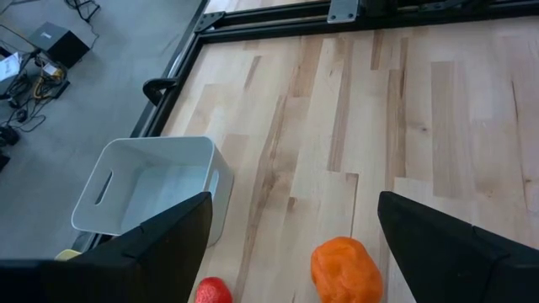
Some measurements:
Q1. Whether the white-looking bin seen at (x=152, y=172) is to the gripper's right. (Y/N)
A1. N

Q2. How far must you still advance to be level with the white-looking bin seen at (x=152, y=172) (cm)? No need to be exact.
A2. 33

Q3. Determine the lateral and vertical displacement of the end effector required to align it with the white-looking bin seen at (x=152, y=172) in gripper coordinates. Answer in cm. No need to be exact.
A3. left: 21, down: 13

